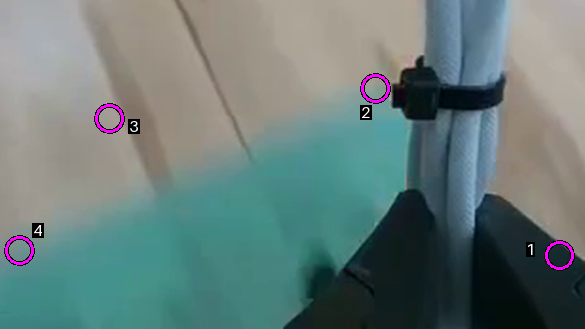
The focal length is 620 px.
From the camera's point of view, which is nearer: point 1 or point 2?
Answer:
That's point 1.
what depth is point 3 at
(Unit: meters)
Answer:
Close to 0.317 meters.
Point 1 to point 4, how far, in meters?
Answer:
I'd say 0.262 meters.
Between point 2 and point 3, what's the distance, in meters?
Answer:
Around 0.131 meters, point to point.
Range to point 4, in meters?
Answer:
Point 4 sits about 0.291 meters away.
